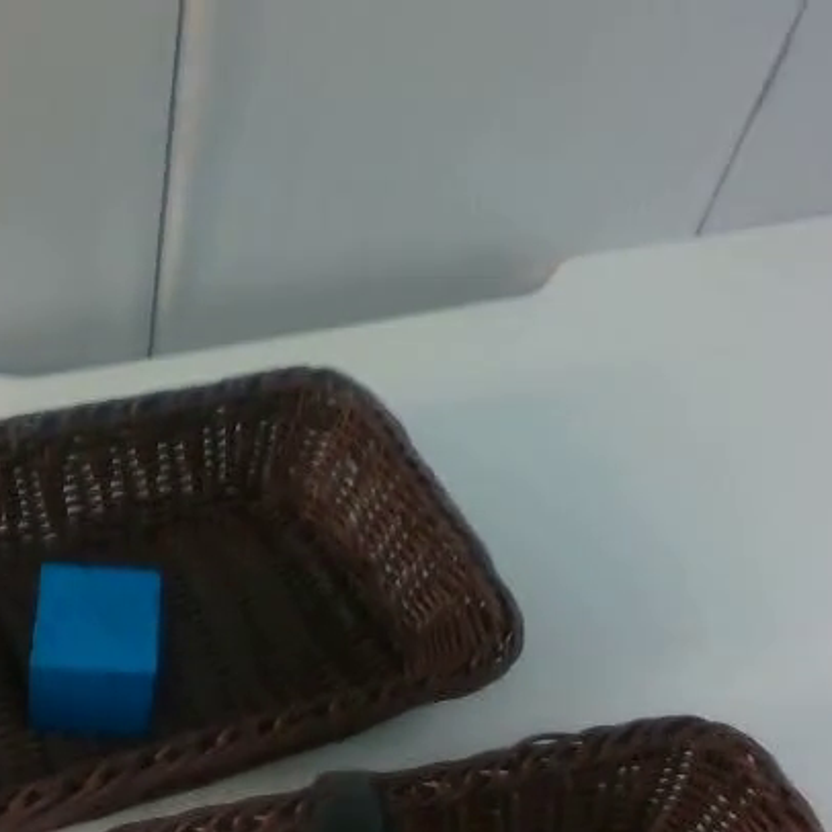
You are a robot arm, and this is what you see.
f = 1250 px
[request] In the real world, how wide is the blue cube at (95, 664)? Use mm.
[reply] Just about 49 millimeters.
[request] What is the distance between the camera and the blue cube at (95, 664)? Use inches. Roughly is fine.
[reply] Somewhere near 19 inches.
